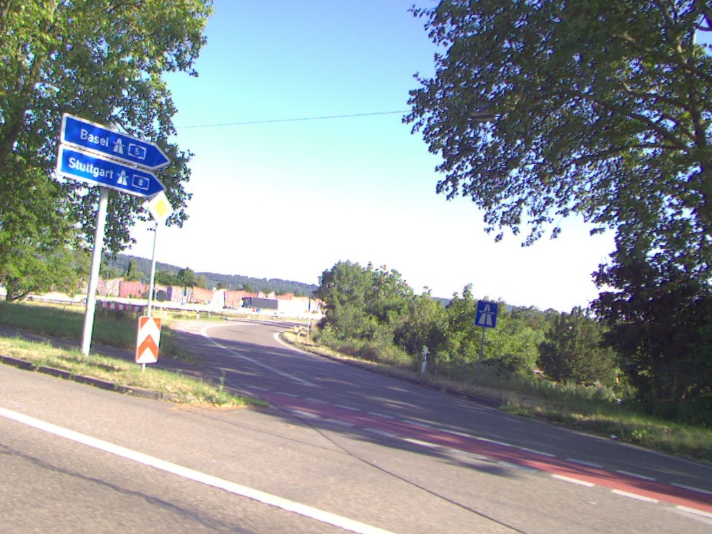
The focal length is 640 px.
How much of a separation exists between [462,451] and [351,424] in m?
1.85

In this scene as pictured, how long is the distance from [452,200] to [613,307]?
18.8 ft

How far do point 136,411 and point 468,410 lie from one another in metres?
9.25

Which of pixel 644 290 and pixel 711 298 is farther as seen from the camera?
pixel 644 290

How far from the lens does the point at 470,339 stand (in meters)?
33.6

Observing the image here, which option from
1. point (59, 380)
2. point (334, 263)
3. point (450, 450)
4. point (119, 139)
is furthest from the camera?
point (334, 263)

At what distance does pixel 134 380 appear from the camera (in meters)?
10.0

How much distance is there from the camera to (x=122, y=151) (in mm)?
12984

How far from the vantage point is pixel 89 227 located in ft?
76.3

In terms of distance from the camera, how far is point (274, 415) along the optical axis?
31.8 ft

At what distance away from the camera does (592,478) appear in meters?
8.39

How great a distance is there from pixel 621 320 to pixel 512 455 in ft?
39.1

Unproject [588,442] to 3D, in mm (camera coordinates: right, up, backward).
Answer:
(4582, -3352, -12699)

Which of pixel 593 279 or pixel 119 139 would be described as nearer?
pixel 119 139

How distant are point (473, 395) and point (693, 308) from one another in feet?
21.0

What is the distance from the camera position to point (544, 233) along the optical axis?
21.7 metres

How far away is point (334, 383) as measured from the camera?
16.6 metres

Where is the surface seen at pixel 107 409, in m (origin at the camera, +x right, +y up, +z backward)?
(-3.29, -1.81, -8.09)

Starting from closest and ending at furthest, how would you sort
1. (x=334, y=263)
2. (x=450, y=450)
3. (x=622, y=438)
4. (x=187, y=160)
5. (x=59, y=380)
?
(x=450, y=450)
(x=59, y=380)
(x=622, y=438)
(x=187, y=160)
(x=334, y=263)

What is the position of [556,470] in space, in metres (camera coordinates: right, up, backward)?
(2.68, -2.64, -8.58)

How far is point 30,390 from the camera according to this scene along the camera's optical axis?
28.6ft

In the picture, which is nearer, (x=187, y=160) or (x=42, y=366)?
(x=42, y=366)

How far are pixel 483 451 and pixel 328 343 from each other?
31515 mm
